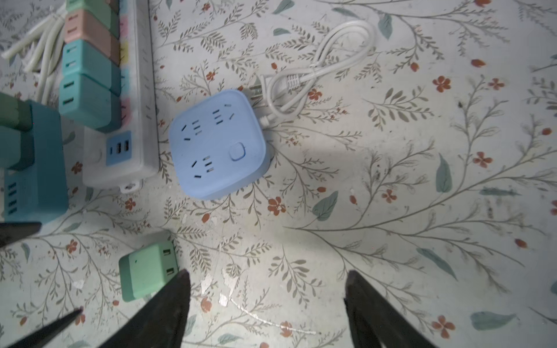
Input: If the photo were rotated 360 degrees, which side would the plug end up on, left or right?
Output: left
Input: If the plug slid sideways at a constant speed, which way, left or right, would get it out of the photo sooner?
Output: left
